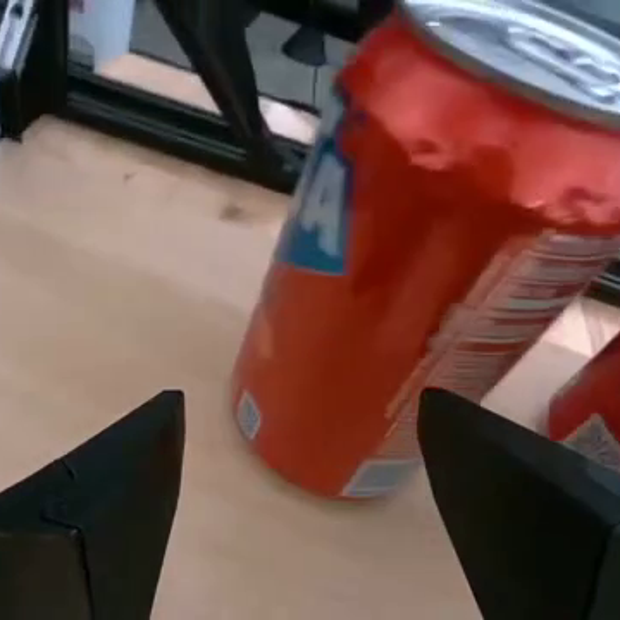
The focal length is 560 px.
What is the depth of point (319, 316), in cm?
12.4
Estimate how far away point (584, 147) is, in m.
0.091
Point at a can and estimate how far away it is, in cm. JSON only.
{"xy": [450, 259], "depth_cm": 10.1}
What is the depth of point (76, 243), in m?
0.211
